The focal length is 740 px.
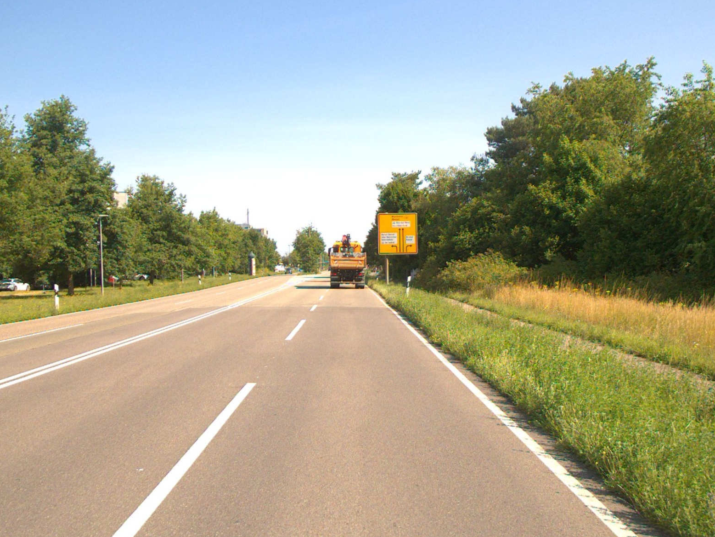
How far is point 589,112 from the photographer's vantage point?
49.7m

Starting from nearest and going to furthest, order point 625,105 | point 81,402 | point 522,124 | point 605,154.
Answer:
point 81,402, point 605,154, point 625,105, point 522,124

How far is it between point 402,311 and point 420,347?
37.1ft

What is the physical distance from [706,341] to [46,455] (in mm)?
11819

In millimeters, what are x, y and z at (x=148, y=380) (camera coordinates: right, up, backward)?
(-2849, -1449, -10141)

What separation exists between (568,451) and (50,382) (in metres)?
6.88

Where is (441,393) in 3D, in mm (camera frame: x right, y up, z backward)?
(1069, -1507, -9352)

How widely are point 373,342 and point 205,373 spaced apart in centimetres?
537

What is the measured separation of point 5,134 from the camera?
41352mm

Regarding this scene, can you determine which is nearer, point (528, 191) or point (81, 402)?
point (81, 402)

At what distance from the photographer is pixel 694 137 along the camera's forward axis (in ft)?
105

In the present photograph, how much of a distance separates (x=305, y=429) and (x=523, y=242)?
38.1 meters

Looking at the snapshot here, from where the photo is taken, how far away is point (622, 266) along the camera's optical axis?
35201 mm

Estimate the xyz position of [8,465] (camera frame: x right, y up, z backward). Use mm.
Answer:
(-2712, -1455, -5817)

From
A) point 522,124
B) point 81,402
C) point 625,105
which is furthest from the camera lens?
point 522,124

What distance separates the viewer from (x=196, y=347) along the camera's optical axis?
47.2 ft

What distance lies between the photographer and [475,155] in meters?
71.4

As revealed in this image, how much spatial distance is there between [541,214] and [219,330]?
98.6 feet

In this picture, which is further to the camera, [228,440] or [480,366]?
[480,366]

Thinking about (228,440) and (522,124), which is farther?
(522,124)

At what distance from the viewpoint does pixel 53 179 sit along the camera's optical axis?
45552 millimetres

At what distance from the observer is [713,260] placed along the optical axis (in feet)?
99.0

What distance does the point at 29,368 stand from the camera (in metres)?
11.4
